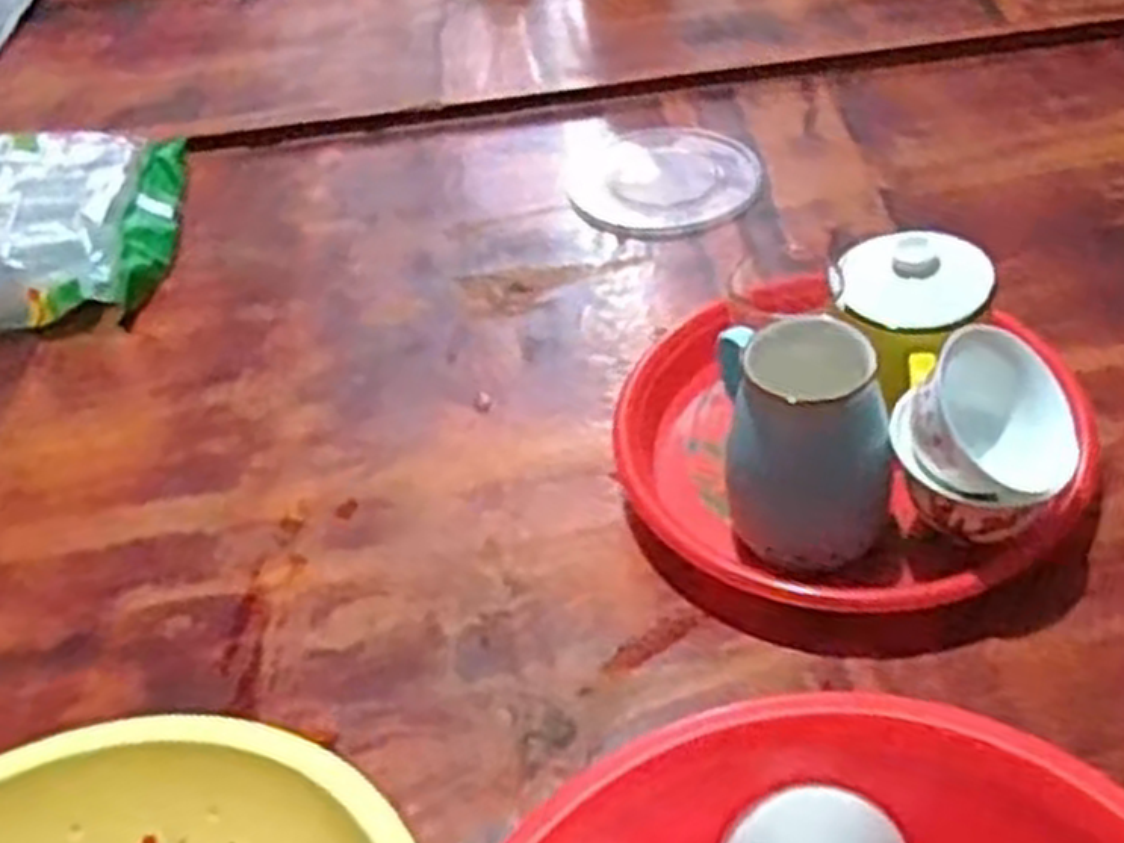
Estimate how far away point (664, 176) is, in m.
0.908
